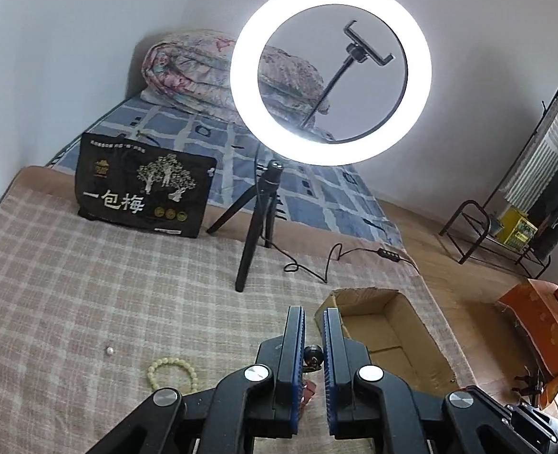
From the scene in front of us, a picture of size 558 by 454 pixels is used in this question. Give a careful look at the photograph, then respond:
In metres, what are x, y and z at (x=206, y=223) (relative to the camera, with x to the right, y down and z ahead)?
(-0.140, -0.008, 0.558)

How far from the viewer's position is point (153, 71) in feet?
2.93

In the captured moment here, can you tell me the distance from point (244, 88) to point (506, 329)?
74.08 inches

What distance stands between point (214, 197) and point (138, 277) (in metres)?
0.31

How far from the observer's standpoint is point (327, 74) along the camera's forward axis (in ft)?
4.79

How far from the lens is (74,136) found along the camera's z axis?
64.3 cm

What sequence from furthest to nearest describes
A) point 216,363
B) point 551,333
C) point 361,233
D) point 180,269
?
point 551,333 → point 361,233 → point 180,269 → point 216,363

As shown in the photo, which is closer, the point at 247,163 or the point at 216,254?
the point at 216,254

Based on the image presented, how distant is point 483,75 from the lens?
141.9cm

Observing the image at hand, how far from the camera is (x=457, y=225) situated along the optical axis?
213.1 centimetres

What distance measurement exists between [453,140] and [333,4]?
1908 millimetres

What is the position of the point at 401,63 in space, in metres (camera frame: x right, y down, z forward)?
(0.153, -0.216, 0.318)

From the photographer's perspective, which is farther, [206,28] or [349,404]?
[206,28]

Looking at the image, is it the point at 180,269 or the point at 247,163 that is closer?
the point at 180,269

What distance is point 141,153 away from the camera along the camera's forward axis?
1.363 ft

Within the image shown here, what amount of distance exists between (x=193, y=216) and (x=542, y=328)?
182.9 centimetres

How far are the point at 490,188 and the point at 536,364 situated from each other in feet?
4.91

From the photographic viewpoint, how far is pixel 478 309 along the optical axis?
1.36 meters

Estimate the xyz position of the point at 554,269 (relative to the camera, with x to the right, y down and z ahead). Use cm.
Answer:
(283.4, 41.1, 202.5)

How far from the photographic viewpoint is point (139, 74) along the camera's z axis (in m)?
1.01

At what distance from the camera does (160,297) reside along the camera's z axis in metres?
0.39

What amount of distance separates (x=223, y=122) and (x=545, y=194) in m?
2.32

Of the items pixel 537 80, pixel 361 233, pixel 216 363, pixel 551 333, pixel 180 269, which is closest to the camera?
pixel 216 363
